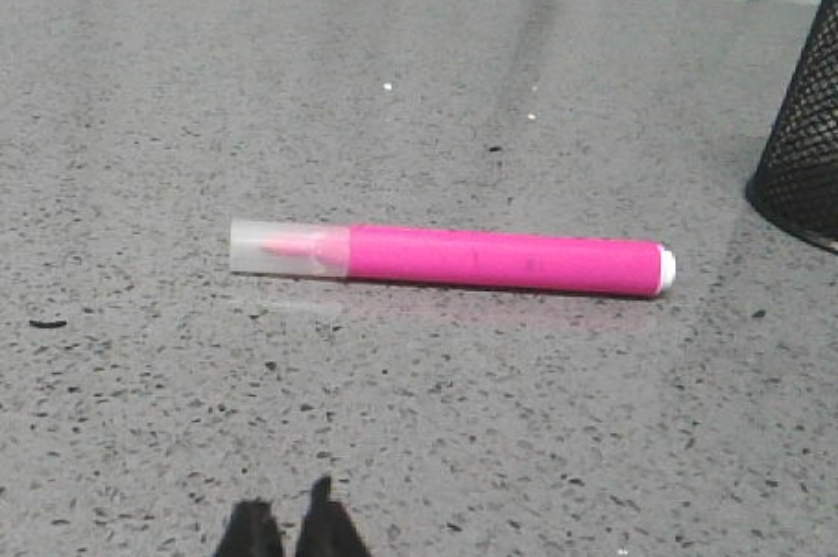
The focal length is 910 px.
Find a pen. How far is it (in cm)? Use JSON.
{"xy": [264, 248], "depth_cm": 26.8}
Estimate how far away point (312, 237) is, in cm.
26.7
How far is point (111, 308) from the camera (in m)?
0.25
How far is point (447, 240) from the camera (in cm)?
26.6
